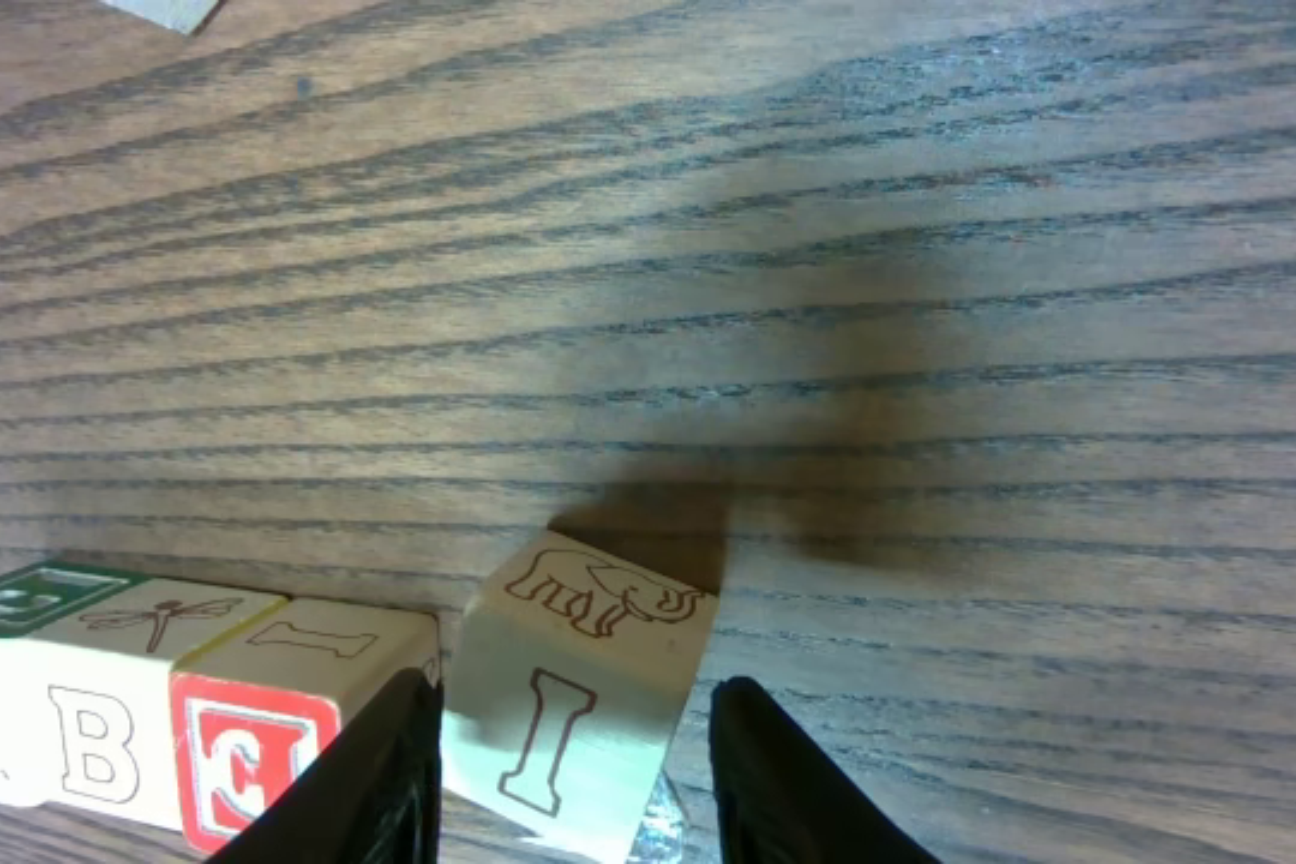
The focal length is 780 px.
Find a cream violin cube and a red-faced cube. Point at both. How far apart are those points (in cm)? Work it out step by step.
Cream violin cube: at (586, 632), depth ~ 9.8 cm
Red-faced cube: at (277, 687), depth ~ 11.1 cm
Offset in the image plane ~ 4.6 cm
Depth offset = 11.1 - 9.8 = 1.3 cm
Distance = sqrt(offset in the image plane**2 + depth offset**2) = sqrt(4.6**2 + 1.3**2) = 4.8 cm
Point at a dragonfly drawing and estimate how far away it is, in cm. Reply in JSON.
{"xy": [169, 610], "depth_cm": 13.5}
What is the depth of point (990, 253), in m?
0.10
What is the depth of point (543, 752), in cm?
9.6
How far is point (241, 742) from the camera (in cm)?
11.3
